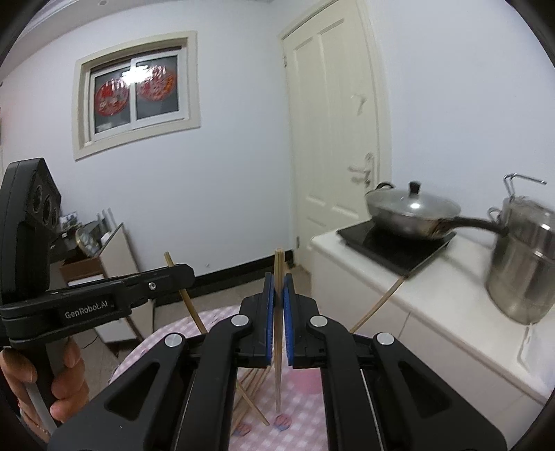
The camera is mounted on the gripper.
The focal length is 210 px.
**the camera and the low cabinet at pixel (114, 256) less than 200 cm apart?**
Yep.

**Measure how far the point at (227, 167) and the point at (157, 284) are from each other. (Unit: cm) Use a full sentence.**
Measured in 3D, the distance from the point at (227, 167) to the point at (157, 284) is 151.9 cm.

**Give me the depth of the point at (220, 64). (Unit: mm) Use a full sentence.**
From where the picture was taken, the point at (220, 64) is about 1245 mm away.

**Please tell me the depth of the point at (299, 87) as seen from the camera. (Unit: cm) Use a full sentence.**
Along the camera's viewing axis, the point at (299, 87) is 128.6 cm out.

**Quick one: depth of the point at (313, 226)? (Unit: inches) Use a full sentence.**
The distance from the camera to the point at (313, 226) is 63.0 in.

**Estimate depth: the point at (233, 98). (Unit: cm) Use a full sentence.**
The estimated depth of the point at (233, 98) from the camera is 138.2 cm.

